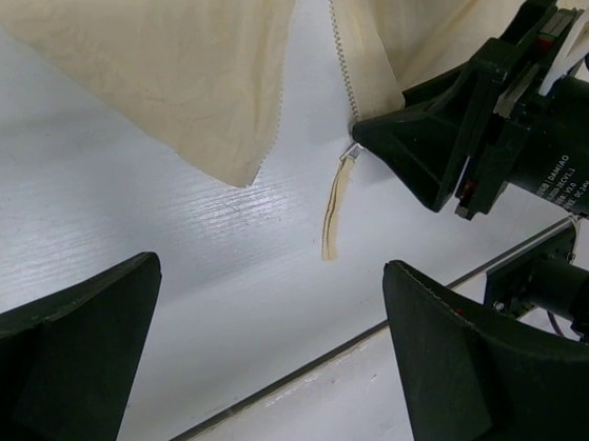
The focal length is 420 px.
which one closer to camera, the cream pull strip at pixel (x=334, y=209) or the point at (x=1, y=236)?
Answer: The point at (x=1, y=236)
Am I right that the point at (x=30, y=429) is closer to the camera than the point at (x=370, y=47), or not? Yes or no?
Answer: Yes
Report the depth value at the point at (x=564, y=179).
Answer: 19.9 centimetres
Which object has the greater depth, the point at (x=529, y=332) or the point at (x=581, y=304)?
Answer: The point at (x=581, y=304)
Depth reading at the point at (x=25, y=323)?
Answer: 8.2 centimetres
